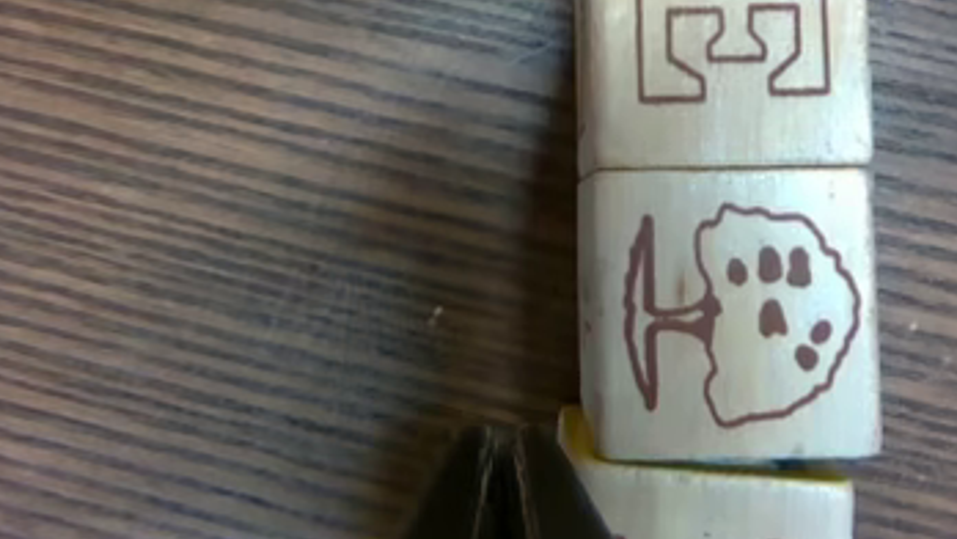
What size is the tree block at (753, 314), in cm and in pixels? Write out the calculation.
True size ≈ 3.1 cm
Opposite edges: (582, 317), (876, 313)
Apparent size = √((876 - 582)² + (317 - 313)²) = 294 px
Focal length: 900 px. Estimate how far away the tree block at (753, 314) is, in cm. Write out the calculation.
Distance from the camera = focal length · true size / apparent size = 900 · 3.1 / 294 = 9.5 cm
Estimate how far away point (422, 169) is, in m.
0.125
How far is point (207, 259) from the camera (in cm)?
12.4
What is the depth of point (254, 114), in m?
0.126
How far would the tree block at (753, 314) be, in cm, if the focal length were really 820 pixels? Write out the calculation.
Distance from the camera = focal length · true size / apparent size = 820 · 3.1 / 294 = 8.6 cm
